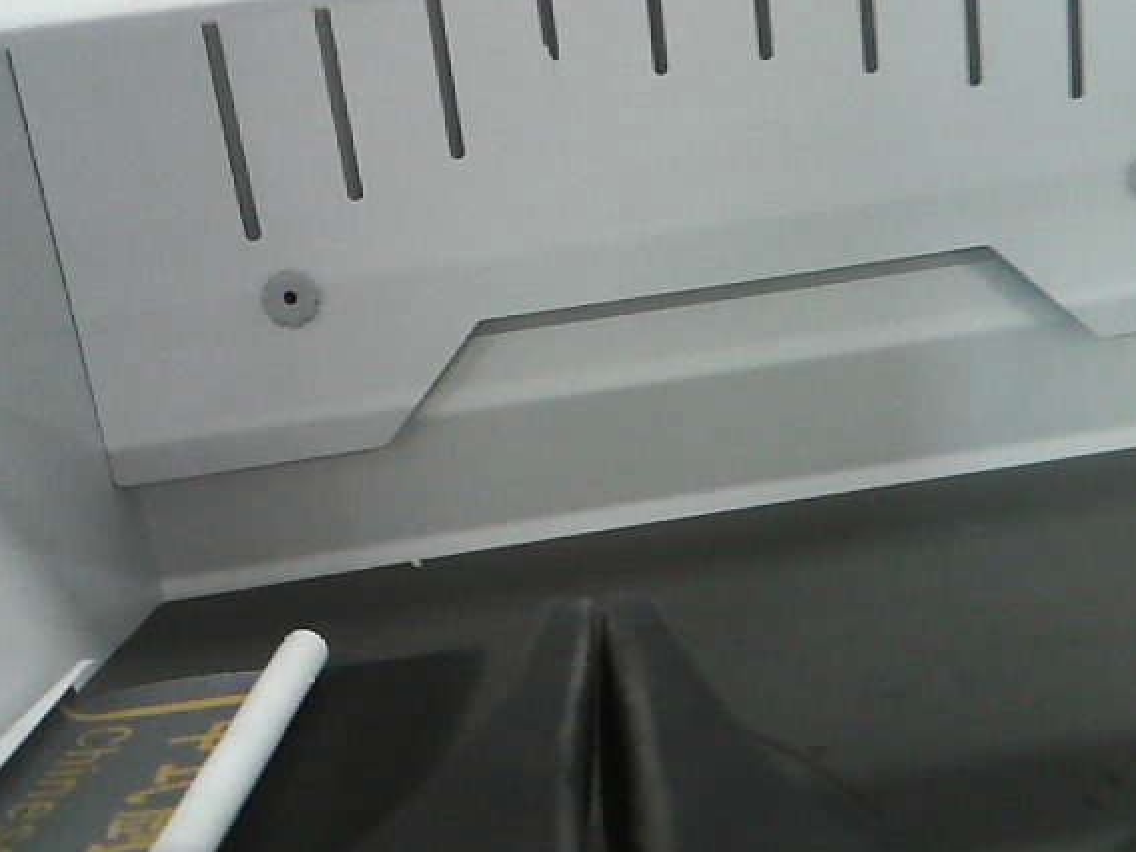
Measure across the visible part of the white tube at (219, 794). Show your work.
Physical span ≈ 3.2 cm
Opposite edges: (194, 778), (241, 808)
Apparent span = √((241 − 194)² + (808 − 778)²) = 56 px
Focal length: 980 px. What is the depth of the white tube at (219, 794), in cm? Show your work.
Distance from the camera = focal length × physical span ÷ apparent span = 980 × 3.2 ÷ 56 = 56.0 cm
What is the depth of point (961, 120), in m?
0.94
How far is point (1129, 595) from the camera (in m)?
0.71
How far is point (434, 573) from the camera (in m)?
0.97
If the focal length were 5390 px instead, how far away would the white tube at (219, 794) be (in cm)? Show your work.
Distance from the camera = focal length × physical span ÷ apparent span = 5390 × 3.2 ÷ 56 = 308.0 cm
